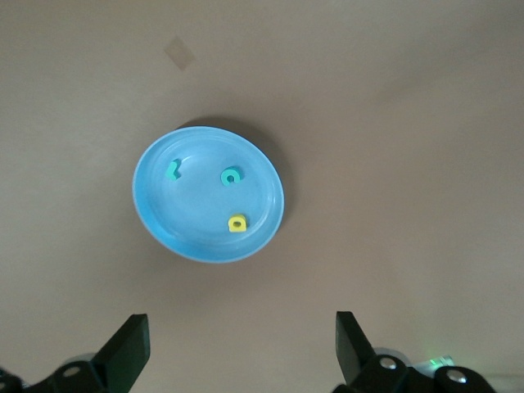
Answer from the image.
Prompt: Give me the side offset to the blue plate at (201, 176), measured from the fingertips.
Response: Left by 7.4 cm.

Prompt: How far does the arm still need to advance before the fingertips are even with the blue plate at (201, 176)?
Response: 26.3 cm.

